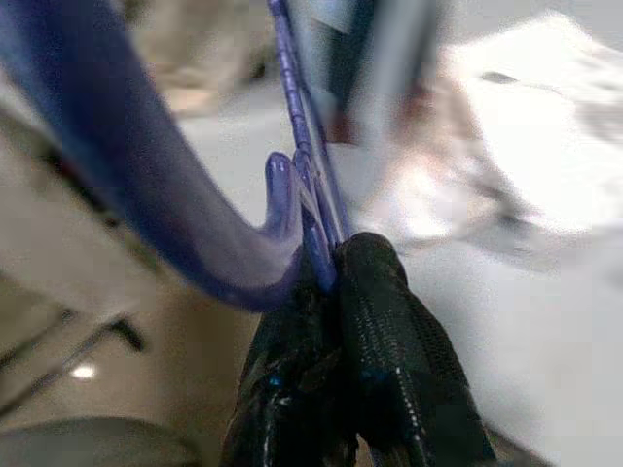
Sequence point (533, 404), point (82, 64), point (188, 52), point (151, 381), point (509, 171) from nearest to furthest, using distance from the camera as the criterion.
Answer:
point (82, 64)
point (533, 404)
point (509, 171)
point (188, 52)
point (151, 381)

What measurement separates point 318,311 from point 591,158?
268mm

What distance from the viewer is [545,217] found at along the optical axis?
0.239m

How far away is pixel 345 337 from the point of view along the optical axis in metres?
0.064

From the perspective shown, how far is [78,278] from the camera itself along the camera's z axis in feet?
2.948

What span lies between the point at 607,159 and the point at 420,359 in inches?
10.79

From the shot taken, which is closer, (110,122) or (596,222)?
(110,122)

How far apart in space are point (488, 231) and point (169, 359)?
0.803m

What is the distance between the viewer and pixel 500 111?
26.5cm

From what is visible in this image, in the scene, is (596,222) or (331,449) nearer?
(331,449)

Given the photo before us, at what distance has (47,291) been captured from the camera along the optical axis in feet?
2.949

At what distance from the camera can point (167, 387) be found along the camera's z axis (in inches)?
33.13

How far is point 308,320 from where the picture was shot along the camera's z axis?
65mm

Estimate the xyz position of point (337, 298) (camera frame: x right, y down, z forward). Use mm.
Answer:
(5, 13, 73)

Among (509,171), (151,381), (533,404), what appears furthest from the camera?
(151,381)

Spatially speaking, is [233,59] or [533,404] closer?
[533,404]

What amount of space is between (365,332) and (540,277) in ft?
0.742

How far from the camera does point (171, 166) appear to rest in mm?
59

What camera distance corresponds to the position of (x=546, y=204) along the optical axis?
0.786ft

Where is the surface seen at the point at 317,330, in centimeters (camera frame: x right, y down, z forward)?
(0.1, 1.7, 6.5)

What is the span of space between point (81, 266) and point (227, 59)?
2.400 ft

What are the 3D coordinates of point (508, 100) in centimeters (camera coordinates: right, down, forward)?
(13.8, -9.0, 27.4)

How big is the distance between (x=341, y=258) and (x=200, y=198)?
0.101 ft
